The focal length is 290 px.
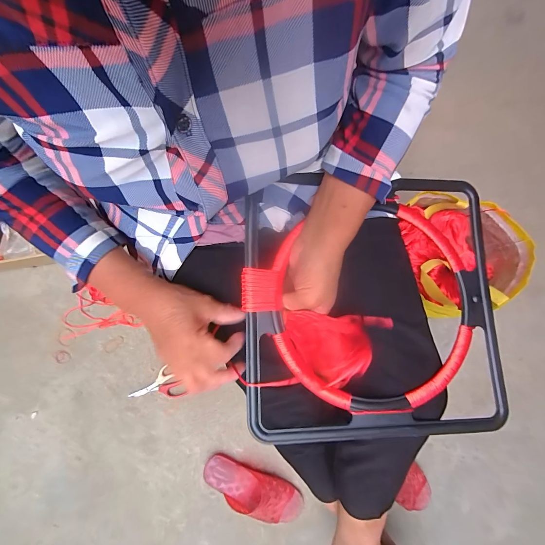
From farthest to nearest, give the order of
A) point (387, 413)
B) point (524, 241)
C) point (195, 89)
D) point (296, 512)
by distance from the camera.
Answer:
point (296, 512), point (524, 241), point (387, 413), point (195, 89)

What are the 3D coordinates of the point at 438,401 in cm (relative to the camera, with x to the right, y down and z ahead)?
(21.0, 16.3, 36.2)

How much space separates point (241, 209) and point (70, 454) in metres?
0.773

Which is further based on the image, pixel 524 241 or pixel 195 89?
pixel 524 241

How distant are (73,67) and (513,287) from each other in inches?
26.51

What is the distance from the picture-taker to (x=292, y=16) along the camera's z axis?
177 mm

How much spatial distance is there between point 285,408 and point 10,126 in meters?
0.484

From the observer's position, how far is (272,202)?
0.345 meters

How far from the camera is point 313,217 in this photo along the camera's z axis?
1.107ft

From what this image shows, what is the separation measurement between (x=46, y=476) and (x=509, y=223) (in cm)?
112.4

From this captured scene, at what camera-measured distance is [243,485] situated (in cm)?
66.2

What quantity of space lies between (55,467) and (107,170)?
790 millimetres

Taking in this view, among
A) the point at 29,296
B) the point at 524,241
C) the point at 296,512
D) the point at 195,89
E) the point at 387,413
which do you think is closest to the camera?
the point at 195,89

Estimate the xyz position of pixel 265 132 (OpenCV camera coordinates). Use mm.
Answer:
(-6, -117, 240)

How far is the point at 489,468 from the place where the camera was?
2.240 feet

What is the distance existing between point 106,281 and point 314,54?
0.964ft

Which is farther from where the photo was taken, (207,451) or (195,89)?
(207,451)

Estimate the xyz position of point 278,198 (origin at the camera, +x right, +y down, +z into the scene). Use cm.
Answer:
(0.7, -9.0, 34.6)

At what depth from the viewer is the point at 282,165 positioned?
0.273 meters

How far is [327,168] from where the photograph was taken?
32.9 centimetres

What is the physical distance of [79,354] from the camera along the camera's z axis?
27.73 inches

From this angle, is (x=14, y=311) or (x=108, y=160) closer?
(x=108, y=160)

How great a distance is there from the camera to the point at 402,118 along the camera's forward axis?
292 millimetres
